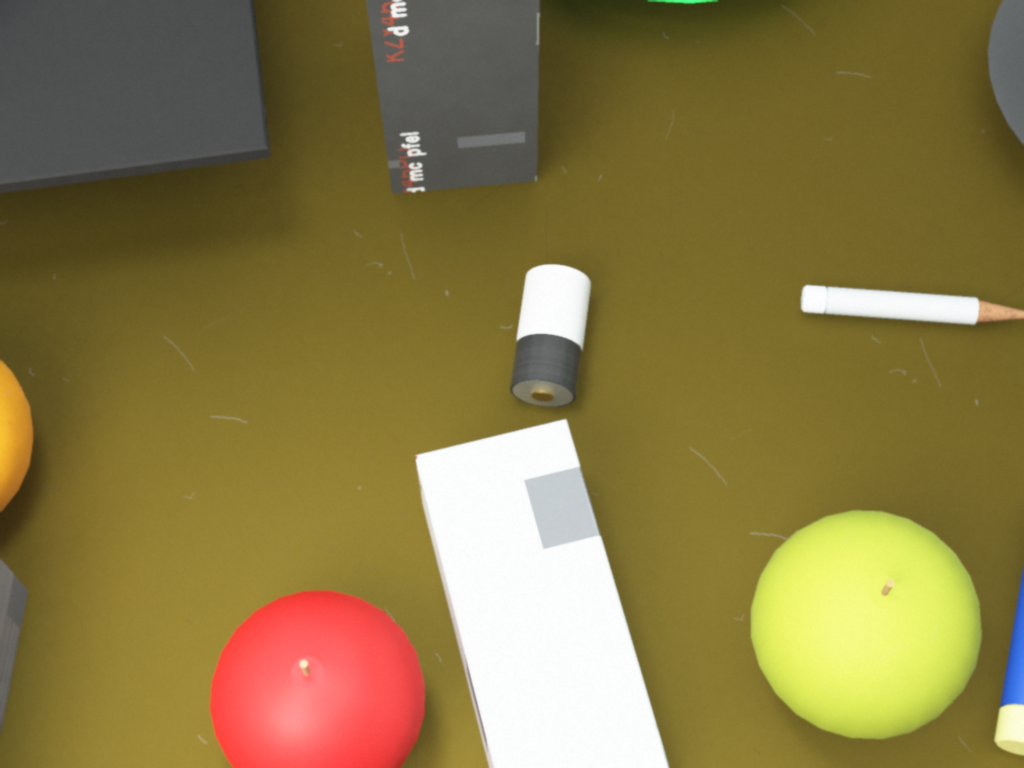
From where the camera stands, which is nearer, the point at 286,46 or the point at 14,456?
the point at 14,456

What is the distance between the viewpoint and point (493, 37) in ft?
2.07

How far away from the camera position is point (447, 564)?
0.60 m

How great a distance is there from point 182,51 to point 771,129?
248 millimetres

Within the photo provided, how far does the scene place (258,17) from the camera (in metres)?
0.76

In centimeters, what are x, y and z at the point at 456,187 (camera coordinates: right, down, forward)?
(-2.3, -8.2, 72.4)

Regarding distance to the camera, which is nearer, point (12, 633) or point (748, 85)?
point (12, 633)

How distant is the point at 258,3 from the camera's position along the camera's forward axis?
765 millimetres

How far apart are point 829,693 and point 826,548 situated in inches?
1.91

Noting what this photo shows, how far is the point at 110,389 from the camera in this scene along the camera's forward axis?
689 mm

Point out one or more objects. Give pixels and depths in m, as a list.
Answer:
- battery (550, 336): 0.668 m

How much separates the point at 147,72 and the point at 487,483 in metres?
0.20

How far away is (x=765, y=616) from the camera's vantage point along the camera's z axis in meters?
0.60

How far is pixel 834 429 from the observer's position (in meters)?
0.68

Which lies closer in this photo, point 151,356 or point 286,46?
point 151,356

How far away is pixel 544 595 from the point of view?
0.60m

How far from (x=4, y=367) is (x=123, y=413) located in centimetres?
5.8

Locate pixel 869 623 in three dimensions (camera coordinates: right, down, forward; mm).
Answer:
(118, 79, 573)
